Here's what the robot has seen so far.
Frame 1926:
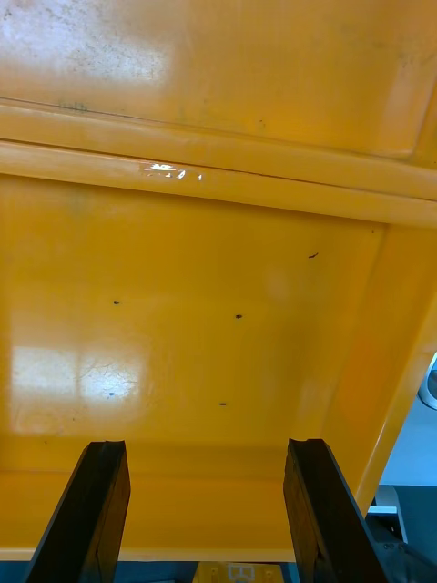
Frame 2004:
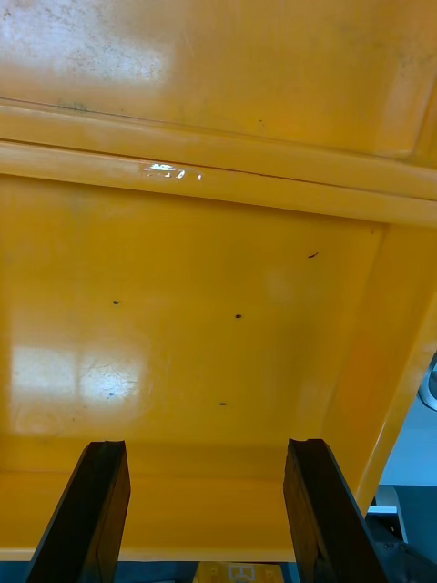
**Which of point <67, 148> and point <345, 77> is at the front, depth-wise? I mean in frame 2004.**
point <67, 148>

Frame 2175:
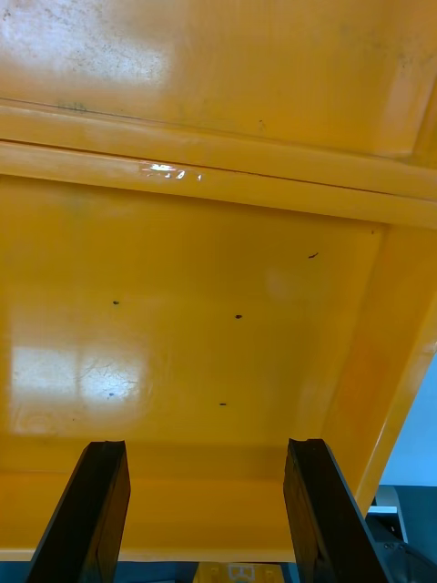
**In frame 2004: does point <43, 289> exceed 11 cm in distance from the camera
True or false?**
true

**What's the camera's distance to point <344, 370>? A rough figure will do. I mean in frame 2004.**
31 cm

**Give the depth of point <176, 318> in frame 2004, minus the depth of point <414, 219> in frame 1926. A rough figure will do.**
8 cm

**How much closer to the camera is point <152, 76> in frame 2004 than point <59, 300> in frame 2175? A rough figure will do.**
5 cm

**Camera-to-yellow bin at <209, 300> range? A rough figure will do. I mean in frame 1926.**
27 cm

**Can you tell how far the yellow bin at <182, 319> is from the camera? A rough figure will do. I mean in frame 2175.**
28 cm

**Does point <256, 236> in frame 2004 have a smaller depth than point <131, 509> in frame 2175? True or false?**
true

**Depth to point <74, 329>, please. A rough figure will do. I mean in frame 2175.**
27 cm

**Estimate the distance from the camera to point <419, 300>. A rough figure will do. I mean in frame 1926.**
23 cm

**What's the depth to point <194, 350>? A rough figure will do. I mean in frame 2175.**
29 cm

